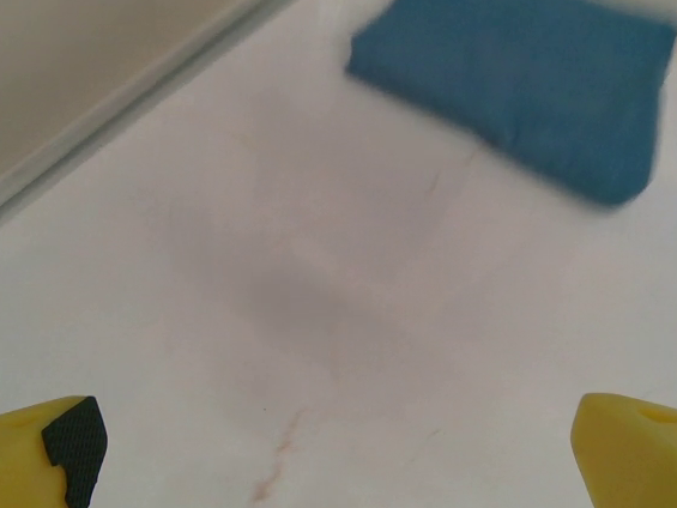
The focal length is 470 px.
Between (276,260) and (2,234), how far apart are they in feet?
0.493

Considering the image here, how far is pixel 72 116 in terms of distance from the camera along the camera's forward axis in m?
0.303

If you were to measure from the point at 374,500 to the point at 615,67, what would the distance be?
37.7 cm

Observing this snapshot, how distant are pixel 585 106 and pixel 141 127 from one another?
0.317 meters

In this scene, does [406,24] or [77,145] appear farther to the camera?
[406,24]

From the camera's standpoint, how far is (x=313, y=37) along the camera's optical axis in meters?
0.364

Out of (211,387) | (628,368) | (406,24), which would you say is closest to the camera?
(211,387)

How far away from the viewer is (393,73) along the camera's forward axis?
329 mm

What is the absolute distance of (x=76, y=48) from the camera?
299mm

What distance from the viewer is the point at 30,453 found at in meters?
0.074

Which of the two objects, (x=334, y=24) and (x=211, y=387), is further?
(x=334, y=24)

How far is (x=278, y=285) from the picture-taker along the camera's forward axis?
0.269 m

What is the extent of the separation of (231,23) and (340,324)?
0.817 feet

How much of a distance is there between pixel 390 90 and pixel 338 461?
0.249 meters

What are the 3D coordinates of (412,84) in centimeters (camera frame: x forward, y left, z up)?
(32.8, -5.2, 11.9)

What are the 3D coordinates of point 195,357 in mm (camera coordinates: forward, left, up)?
(243, 74, -54)

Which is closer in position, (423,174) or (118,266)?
(118,266)

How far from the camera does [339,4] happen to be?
1.272ft

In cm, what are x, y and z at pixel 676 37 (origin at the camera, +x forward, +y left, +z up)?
(40.4, -29.1, 18.6)

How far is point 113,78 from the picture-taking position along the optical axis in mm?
326

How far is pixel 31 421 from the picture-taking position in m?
0.080

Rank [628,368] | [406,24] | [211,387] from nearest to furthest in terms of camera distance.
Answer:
[211,387] < [628,368] < [406,24]

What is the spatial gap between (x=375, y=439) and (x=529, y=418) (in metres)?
0.088
